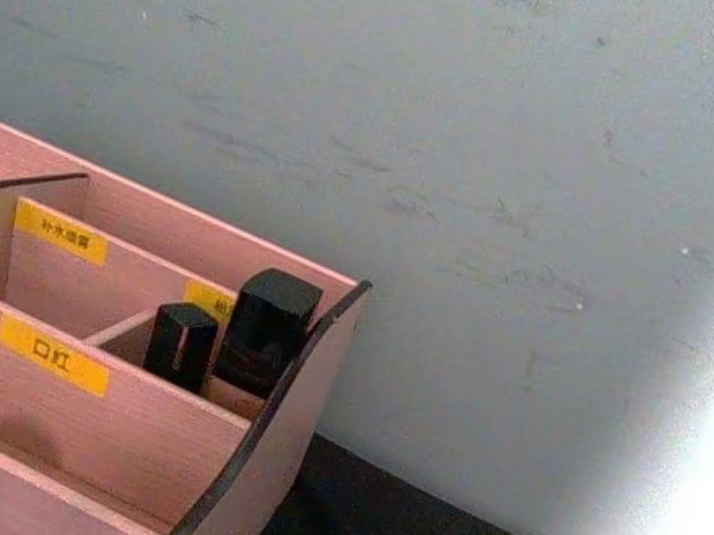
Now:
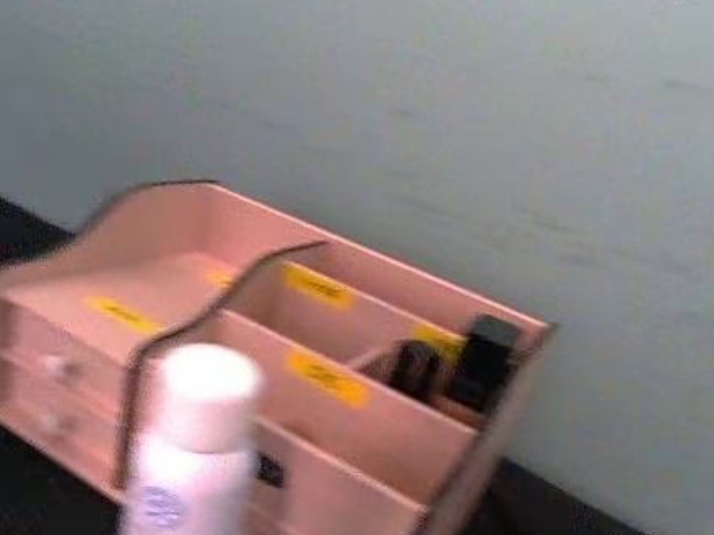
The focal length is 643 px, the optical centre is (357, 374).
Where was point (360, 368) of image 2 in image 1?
[104, 343]
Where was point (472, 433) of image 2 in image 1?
[245, 426]
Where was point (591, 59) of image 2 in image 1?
out of view
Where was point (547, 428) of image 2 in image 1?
[370, 402]
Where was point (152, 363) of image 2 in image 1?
out of view
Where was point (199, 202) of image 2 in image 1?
out of view
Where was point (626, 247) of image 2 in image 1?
[453, 194]
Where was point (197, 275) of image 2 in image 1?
out of view
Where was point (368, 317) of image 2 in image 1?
[128, 273]
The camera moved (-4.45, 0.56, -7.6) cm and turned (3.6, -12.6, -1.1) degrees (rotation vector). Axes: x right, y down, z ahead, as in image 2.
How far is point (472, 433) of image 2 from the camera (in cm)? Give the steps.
In image 1: (245, 426)
Lens distortion: small
Without the rotation = (245, 426) rotated by (-3.6, 12.6, 1.1) degrees = (386, 465)
Disparity in x = 386 - 472 = -86 px
Pixels from centre = 386 - 357 = 29 px
Depth = (focal length · move right - pixels from centre · move ahead) / disparity = (643 · (-4.45) - 29 · (-7.6)) / (-86) = (-2861.35 - (-220.4)) / (-86) = -2640.95 / (-86) = 30.7 cm
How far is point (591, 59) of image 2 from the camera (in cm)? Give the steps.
In image 1: out of view, so can't triangulate
Depth ≈ 41.3 cm
